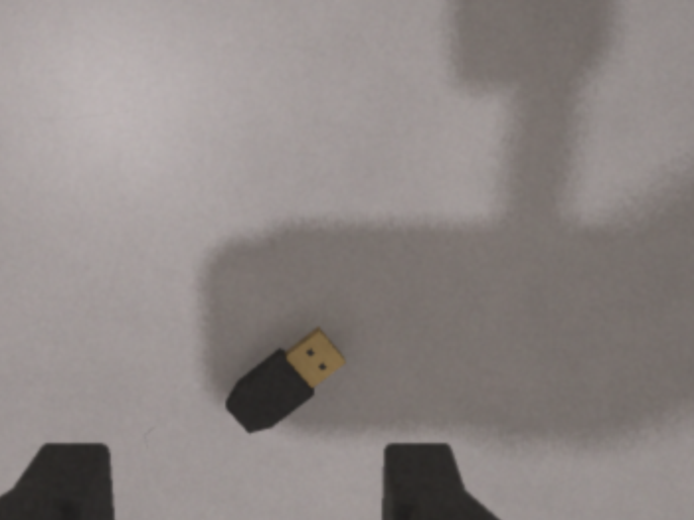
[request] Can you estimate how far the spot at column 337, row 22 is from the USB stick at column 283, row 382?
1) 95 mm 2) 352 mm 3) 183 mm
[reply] 1)
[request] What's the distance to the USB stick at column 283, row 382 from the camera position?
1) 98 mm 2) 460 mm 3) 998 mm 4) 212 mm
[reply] 4)
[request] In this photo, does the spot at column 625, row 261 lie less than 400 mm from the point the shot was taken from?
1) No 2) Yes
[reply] 2)
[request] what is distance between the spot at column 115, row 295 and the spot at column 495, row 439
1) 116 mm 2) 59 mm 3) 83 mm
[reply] 1)
